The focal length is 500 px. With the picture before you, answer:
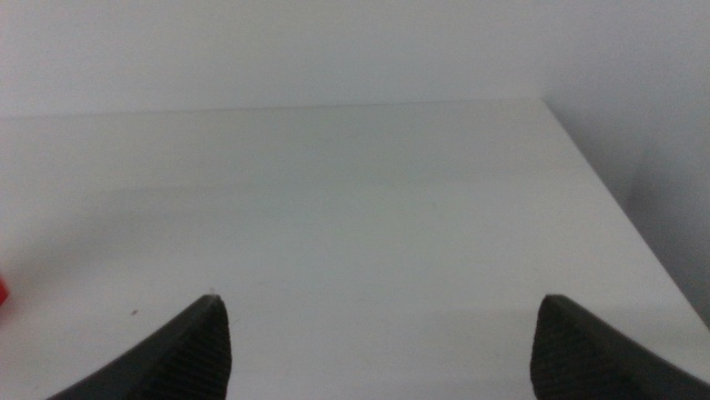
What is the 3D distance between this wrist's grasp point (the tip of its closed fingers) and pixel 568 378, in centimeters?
4.1

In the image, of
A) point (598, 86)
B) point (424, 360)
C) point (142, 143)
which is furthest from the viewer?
point (598, 86)

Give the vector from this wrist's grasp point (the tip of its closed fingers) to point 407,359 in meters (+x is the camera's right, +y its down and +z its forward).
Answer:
(0.028, 0.060, 0.176)

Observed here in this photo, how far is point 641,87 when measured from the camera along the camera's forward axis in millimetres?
602

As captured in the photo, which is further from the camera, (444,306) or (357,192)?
(357,192)

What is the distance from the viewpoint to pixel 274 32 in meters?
0.572

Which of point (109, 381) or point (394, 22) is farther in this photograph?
point (394, 22)

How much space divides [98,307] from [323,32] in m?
0.376

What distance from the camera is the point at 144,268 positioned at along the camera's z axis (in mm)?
380

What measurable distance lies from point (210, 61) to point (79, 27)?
0.147 meters

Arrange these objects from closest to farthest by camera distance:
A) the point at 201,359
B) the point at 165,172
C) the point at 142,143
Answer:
the point at 201,359, the point at 165,172, the point at 142,143

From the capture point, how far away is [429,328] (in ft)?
1.030

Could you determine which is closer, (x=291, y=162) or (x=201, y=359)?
(x=201, y=359)

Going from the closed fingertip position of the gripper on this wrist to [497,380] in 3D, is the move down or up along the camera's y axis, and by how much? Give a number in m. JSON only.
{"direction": "down", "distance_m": 0.067}

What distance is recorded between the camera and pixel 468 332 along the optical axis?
0.310 metres

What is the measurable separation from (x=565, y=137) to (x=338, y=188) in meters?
0.250

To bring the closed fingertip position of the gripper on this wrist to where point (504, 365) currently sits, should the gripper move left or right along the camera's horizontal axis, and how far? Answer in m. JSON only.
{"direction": "right", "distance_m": 0.082}

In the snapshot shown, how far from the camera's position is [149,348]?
90 millimetres

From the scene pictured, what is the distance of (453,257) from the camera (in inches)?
14.58

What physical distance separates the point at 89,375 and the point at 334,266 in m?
0.169

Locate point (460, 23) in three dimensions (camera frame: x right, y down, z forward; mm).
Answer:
(127, -201, 566)

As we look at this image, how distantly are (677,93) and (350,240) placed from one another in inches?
17.95

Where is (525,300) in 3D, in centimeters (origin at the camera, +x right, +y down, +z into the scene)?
(11.7, 6.4, 33.0)

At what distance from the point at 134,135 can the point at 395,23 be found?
0.325 meters

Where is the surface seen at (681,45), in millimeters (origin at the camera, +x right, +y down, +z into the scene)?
(380, -179, 570)

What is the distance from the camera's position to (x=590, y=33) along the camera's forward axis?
57.0 centimetres

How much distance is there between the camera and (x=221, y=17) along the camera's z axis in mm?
564
